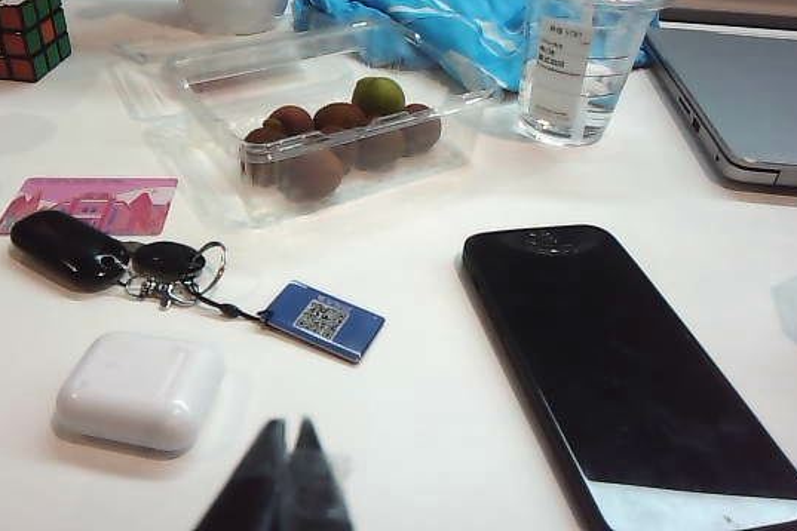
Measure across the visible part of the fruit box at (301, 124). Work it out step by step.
True size ≈ 21.4 cm
Edges: (148, 138), (483, 108)
Size in pixels = √((483 - 148)² + (138 - 108)²) = 336 px
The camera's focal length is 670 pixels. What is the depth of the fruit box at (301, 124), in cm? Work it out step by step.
Distance from the camera = focal length × true size / size in pixels = 670 × 21.4 / 336 = 42.7 cm
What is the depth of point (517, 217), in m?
0.381
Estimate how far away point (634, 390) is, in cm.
26.8
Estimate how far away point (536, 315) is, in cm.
30.2
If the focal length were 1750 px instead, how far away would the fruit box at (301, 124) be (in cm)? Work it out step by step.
Distance from the camera = focal length × true size / size in pixels = 1750 × 21.4 / 336 = 111.5 cm
